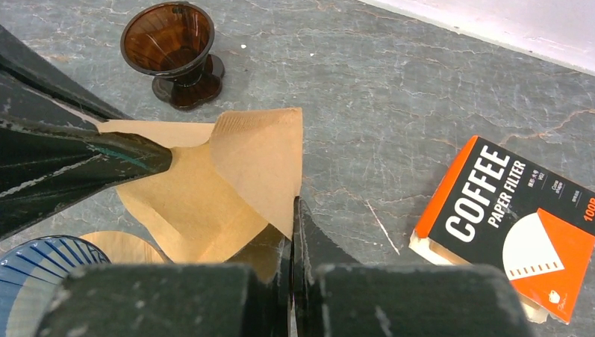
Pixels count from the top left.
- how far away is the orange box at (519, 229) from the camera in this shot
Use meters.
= 0.299
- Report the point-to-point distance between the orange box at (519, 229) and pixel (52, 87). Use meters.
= 0.357
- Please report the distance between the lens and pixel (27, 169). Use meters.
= 0.106
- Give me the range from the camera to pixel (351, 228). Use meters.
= 0.360
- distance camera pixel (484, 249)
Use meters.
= 0.292
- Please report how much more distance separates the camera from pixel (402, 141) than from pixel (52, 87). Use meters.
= 0.296
